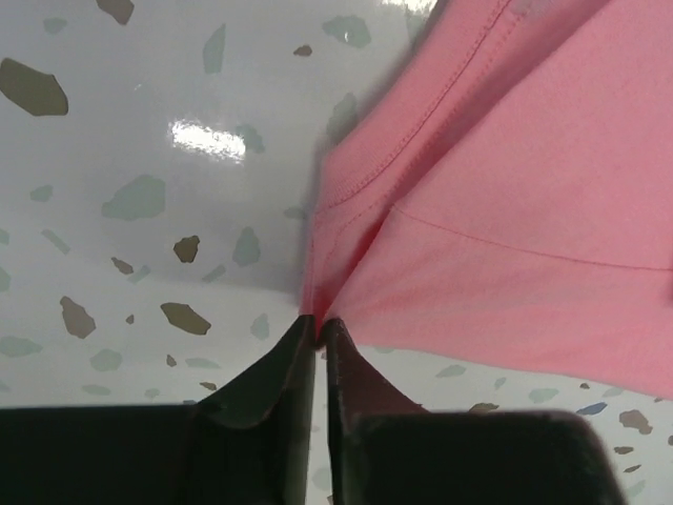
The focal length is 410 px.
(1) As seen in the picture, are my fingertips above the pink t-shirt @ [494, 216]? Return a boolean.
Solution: False
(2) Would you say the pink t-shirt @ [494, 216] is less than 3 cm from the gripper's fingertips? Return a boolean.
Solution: False
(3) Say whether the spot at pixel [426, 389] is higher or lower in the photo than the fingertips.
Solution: Lower
